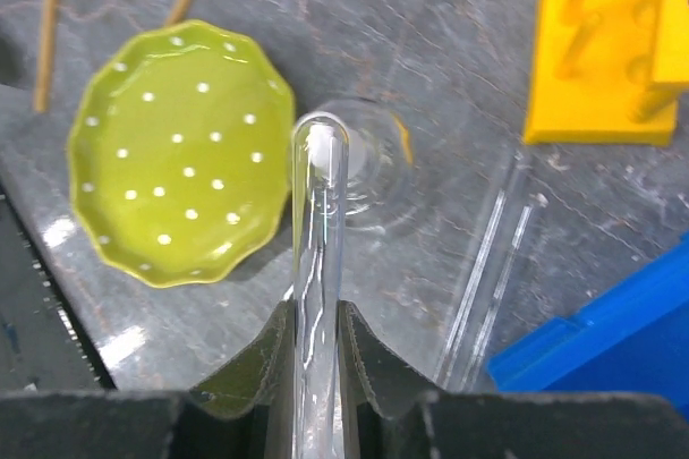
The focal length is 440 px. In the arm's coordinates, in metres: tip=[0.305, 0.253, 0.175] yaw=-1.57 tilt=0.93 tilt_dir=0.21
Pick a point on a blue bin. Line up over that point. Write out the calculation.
Blue bin: pixel (645, 350)
Where the gripper would land: (383, 293)
Gap right in the picture ≈ 0.155 m
Gap up in the picture ≈ -0.032 m
Picture right, in the arm's axes = (cos(yaw), sin(yaw)) = (cos(-1.57), sin(-1.57)) = (0.001, -1.000)
Picture up, in the arm's axes = (-sin(yaw), cos(yaw)) = (1.000, 0.001)
Move = gap right × picture right + gap up × picture up = 0.155 × (0.001, -1.000) + (-0.032) × (1.000, 0.001) = (-0.032, -0.155) m
Goal = tip + move = (0.305, 0.253) + (-0.032, -0.155) = (0.273, 0.098) m
Distance to move = √((-0.032)² + (-0.155)²) = 0.158 m
Already lined up (within 0.02 m)? 0.158 ≥ 0.02, so no
